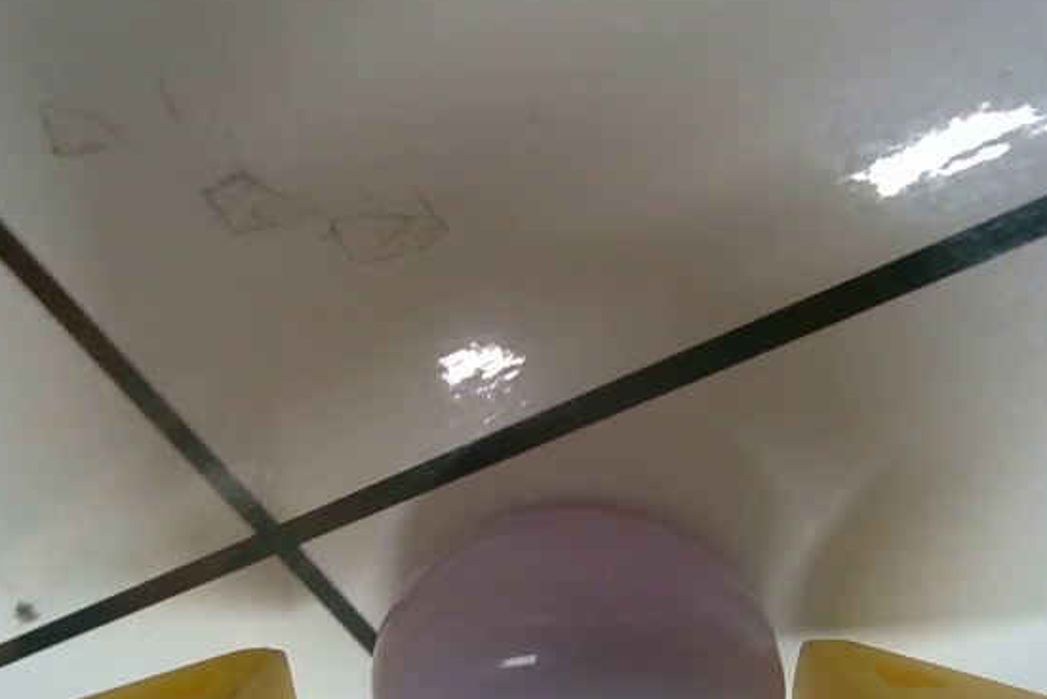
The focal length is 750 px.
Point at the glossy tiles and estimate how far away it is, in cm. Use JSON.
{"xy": [945, 151], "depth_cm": 6.7}
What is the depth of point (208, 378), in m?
0.09
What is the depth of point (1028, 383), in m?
0.08
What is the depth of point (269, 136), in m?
0.07
